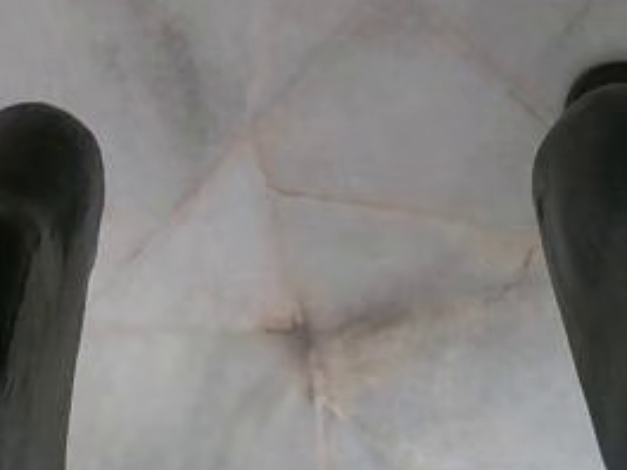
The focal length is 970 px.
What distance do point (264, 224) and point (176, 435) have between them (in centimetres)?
16.2

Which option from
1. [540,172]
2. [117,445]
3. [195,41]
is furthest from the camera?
[117,445]

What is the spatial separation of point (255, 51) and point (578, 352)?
0.534m

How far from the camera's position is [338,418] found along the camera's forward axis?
65.7cm

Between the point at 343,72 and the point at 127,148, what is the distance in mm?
155

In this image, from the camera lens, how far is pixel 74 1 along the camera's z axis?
62.6 centimetres

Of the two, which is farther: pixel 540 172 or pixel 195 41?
pixel 195 41

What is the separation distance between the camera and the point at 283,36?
1.994 feet

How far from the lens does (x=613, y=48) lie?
1.895 feet

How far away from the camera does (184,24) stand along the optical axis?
0.617 m

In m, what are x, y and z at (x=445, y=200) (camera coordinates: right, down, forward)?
(0.082, -0.022, 0.613)

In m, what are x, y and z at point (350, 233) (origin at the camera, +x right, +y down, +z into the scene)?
(0.023, -0.002, 0.629)

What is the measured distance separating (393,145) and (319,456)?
214mm

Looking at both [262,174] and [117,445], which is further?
[117,445]

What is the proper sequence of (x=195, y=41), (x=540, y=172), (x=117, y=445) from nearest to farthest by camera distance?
(x=540, y=172)
(x=195, y=41)
(x=117, y=445)

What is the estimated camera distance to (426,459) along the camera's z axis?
65.2 centimetres

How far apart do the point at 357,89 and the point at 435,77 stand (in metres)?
0.049

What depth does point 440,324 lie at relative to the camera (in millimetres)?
631

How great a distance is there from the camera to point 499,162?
1.978 ft

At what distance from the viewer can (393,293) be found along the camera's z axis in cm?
63.2

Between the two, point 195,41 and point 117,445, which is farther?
point 117,445

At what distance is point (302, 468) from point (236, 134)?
0.746 feet

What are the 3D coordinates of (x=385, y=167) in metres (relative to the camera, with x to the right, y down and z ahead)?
(0.045, -0.043, 0.615)
